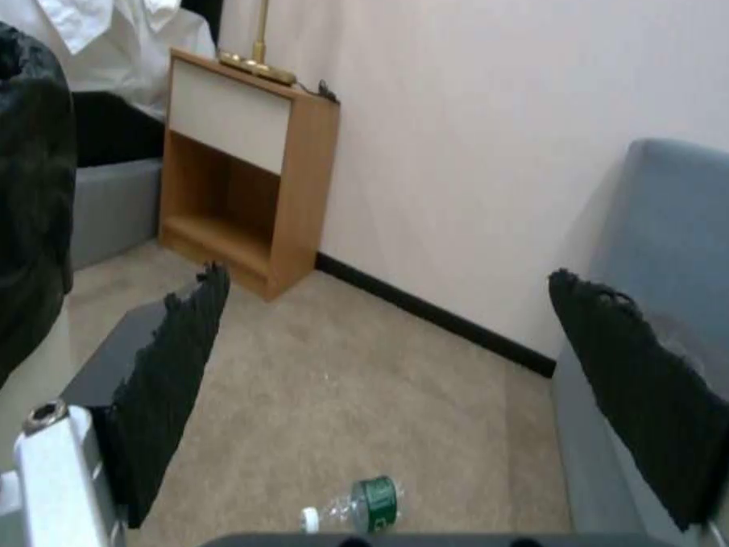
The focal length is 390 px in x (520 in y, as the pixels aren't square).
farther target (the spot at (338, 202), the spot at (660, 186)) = spot at (338, 202)
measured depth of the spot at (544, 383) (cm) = 119.0
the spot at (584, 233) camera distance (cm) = 113.4
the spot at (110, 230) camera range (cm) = 104.1
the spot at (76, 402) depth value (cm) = 7.1
